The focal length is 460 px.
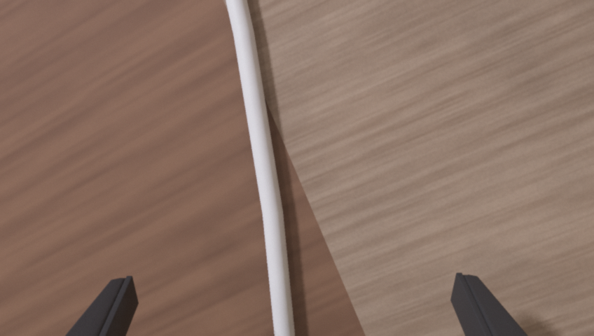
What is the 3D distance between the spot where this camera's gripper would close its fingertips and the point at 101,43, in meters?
0.108

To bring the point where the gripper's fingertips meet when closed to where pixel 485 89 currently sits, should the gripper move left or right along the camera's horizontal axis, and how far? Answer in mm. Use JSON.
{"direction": "right", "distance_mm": 60}

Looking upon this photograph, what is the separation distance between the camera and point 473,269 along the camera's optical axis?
0.145m

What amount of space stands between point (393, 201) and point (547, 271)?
52 millimetres

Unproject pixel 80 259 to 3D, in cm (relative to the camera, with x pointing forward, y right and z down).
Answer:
(16.4, -7.8, 3.3)

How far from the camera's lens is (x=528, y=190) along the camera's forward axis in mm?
142

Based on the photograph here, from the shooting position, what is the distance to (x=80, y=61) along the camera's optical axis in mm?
161

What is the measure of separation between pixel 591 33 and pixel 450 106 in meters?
0.046

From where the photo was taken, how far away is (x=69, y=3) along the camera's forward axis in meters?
0.161

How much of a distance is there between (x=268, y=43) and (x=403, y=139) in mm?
55

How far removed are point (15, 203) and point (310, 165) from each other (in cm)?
11.0

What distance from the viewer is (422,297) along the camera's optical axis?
0.484 ft

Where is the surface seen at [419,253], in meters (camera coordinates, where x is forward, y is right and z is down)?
(0.147, 0.040, 0.027)

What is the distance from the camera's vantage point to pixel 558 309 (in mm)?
142

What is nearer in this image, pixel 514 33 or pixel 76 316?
pixel 514 33

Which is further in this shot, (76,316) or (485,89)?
(76,316)

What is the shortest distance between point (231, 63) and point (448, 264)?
0.097 metres

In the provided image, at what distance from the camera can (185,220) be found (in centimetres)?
15.8

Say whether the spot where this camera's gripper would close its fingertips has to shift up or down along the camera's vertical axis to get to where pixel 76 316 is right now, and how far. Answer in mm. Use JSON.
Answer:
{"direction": "down", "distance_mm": 21}

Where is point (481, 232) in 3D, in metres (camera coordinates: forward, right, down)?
(0.144, 0.058, 0.020)

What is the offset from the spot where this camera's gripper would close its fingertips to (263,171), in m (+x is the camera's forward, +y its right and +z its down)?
(0.023, -0.010, -0.031)

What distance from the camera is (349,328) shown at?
15.1 cm

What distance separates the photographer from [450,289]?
0.146m

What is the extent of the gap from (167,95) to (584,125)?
0.439 feet
